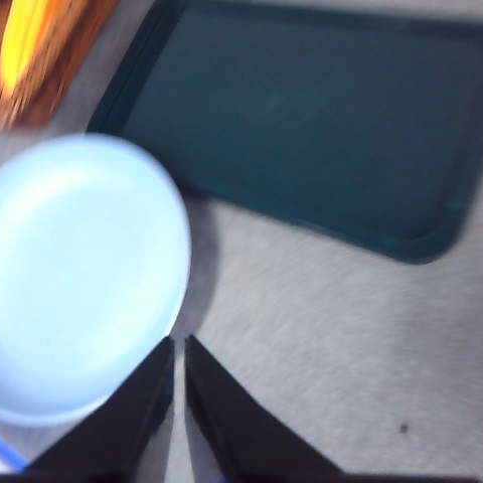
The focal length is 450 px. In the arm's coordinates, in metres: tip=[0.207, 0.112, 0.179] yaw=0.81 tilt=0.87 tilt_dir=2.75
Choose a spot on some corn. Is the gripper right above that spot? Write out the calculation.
Corn: pixel (26, 41)
Spot straight below the gripper: (285, 399)
Error right in the image ≈ -0.158 m
Error up in the image ≈ 0.256 m
Image right, in the arm's axes = (cos(yaw), sin(yaw)) = (cos(0.81), sin(0.81)) = (0.689, 0.724)
Image up, in the arm's axes = (-sin(yaw), cos(yaw)) = (-0.724, 0.689)
Move = error right × image right + error up × image up = -0.158 × (0.689, 0.724) + 0.256 × (-0.724, 0.689) = (-0.294, 0.062) m
Goal = tip + move = (0.207, 0.112) + (-0.294, 0.062) = (-0.087, 0.174) m
Distance to move = √((-0.294)² + 0.062²) = 0.300 m
Lined up (within 0.02 m)? 0.300 ≥ 0.02, so no
